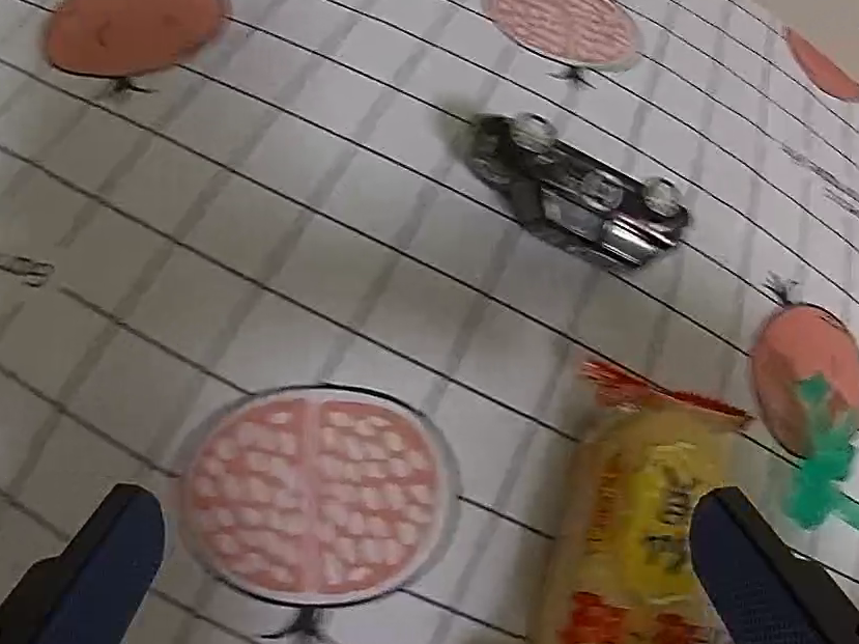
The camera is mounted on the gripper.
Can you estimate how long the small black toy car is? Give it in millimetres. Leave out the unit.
69
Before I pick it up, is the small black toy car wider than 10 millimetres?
Yes.
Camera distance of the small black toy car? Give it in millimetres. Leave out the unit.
180
